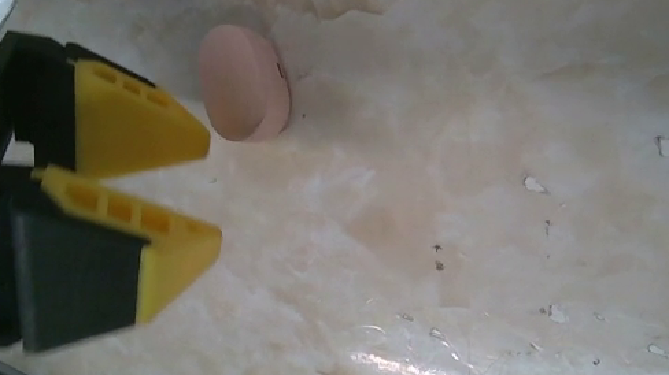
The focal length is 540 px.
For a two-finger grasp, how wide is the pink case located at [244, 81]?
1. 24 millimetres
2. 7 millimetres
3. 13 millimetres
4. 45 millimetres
4
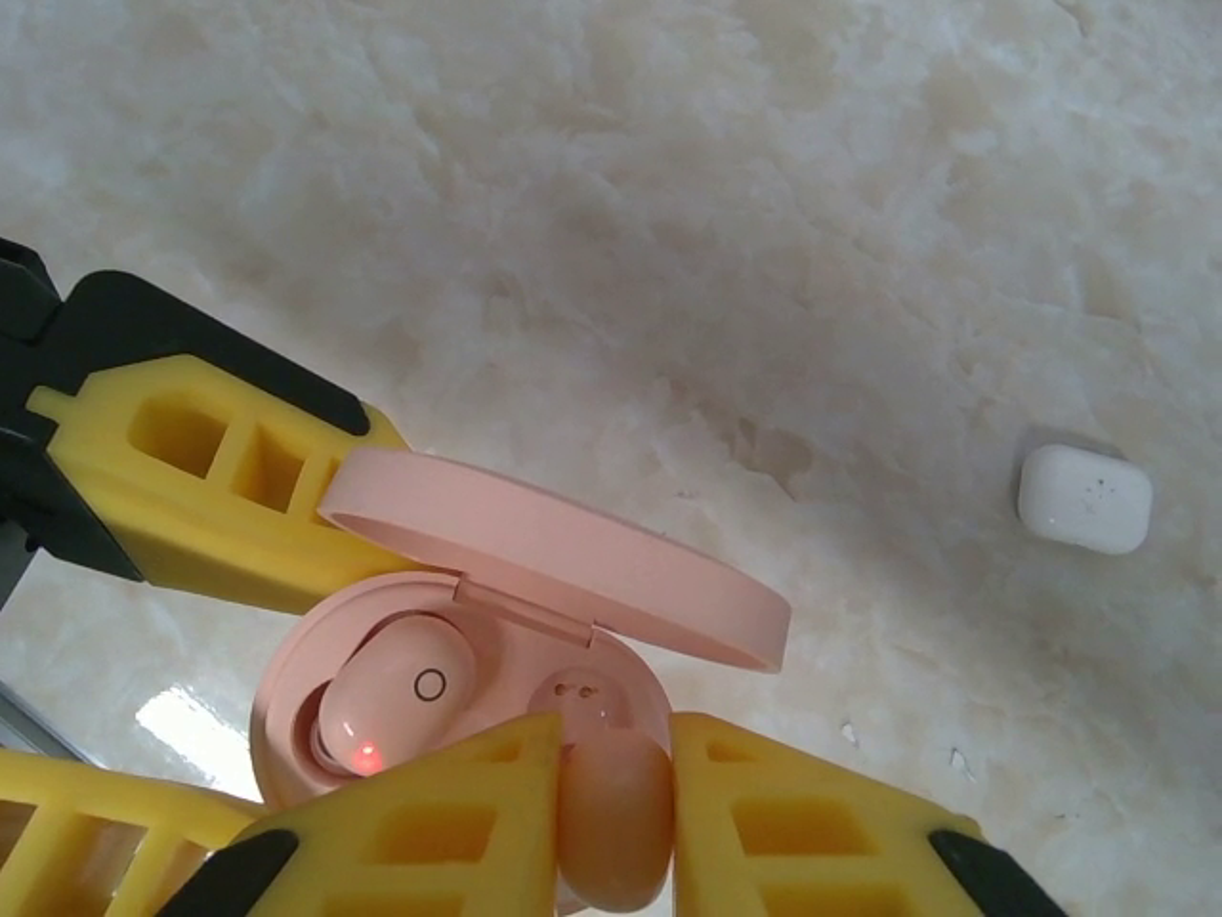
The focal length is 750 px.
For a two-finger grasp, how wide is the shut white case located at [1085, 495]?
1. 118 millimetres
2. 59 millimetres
2
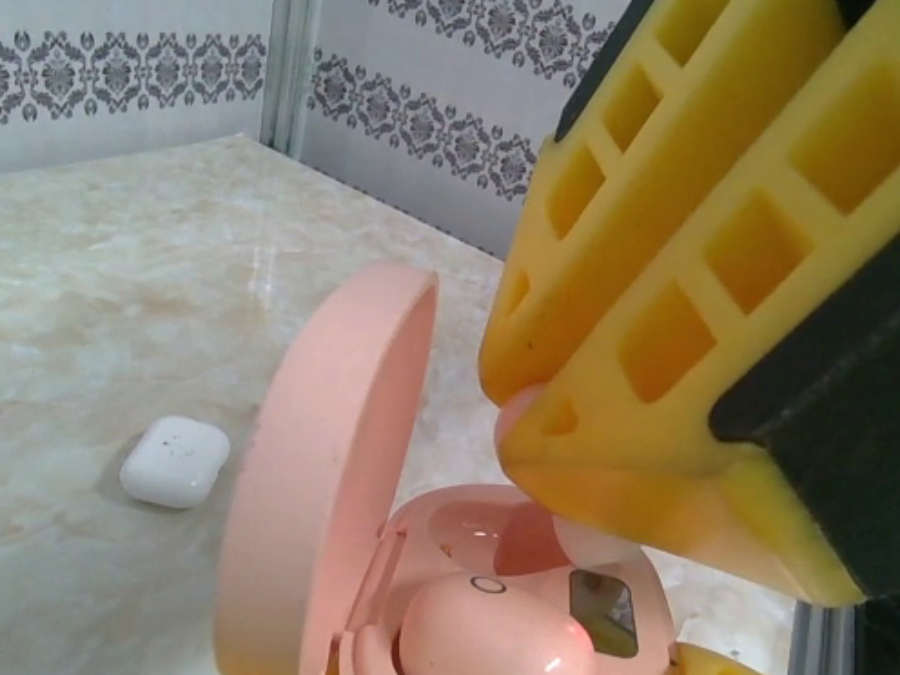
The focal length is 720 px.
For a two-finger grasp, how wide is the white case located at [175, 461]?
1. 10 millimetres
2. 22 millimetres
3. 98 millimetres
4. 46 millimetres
4
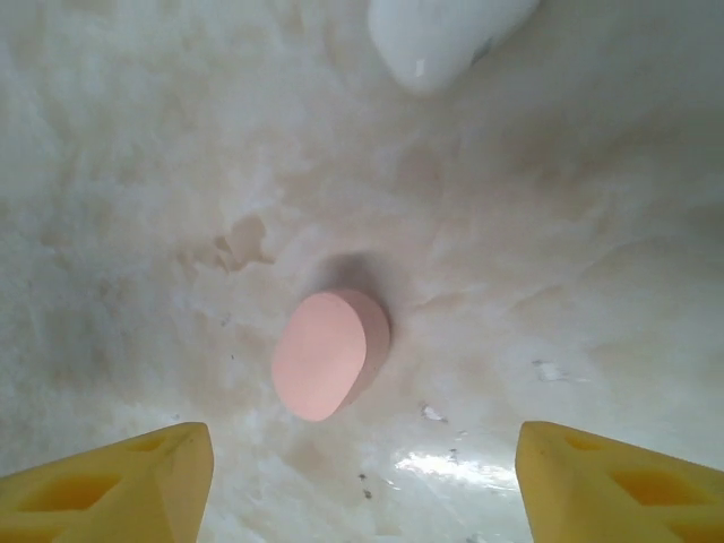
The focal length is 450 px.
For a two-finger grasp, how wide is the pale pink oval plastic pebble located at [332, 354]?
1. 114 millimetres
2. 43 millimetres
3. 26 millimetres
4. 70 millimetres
2
